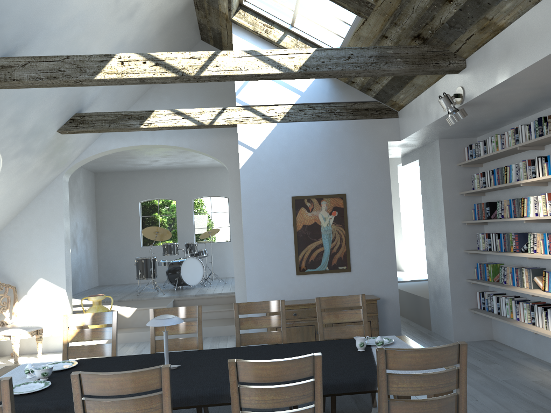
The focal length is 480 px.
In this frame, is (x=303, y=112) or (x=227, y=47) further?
(x=227, y=47)

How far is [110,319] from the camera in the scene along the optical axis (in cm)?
421

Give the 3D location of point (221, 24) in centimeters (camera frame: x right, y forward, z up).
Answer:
(-75, 669, 255)

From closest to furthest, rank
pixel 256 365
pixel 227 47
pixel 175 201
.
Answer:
pixel 256 365 → pixel 227 47 → pixel 175 201

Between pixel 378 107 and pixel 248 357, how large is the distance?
4.30 metres

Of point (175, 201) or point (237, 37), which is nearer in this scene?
point (237, 37)

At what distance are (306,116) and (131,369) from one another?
4.21 metres

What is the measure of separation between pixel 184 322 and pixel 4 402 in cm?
207

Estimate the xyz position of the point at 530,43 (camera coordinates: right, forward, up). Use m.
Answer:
(1.92, 3.60, 1.23)

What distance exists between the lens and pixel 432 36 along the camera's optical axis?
4.52 m

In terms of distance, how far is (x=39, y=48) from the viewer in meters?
4.61

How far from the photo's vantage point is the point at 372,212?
21.1 ft

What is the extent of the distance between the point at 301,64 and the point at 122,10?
87.7 inches

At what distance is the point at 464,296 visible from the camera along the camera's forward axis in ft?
21.2

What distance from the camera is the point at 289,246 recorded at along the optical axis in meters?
6.33

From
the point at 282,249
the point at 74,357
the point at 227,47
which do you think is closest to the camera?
the point at 74,357

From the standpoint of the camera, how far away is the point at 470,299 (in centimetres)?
648

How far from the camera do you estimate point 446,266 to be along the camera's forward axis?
6.53 m

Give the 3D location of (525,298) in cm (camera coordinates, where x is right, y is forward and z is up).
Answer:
(297, 566, -110)

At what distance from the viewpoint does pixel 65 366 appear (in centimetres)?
341

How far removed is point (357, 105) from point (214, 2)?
2.30 metres

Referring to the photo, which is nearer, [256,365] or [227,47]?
[256,365]

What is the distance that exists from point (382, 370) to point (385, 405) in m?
0.18
